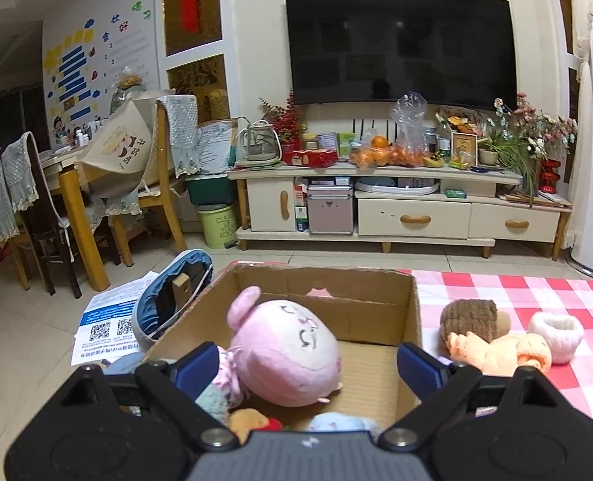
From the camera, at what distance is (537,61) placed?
1.115m

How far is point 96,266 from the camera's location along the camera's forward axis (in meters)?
1.248

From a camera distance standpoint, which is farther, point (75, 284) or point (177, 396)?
point (75, 284)

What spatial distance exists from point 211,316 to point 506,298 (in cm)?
40.4

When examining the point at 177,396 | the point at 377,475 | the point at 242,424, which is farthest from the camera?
the point at 242,424

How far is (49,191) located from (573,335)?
172.3 cm

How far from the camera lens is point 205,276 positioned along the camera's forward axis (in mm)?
611

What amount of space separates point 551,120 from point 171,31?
2.109m

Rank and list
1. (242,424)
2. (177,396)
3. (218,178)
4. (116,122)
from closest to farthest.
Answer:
(177,396)
(242,424)
(116,122)
(218,178)

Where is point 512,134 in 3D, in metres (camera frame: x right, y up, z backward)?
(1.049, 0.563, -1.206)

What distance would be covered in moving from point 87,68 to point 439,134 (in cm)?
235.8

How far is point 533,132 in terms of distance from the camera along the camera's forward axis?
1.138m

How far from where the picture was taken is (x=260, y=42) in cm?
138.7

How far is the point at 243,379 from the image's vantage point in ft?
0.758

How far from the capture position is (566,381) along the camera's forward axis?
0.734 ft

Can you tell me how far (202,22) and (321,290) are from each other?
5.830 feet

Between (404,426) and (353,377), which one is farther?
(353,377)

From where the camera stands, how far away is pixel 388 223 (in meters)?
1.306

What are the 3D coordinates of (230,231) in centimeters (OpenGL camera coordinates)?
(-33.5, 4.9, -156.0)

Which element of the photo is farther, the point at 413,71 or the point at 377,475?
the point at 413,71

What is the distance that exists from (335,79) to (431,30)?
553 millimetres

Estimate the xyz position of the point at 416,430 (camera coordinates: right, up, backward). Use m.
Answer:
(0.027, -0.043, -0.058)

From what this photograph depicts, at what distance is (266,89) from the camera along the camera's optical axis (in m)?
1.486
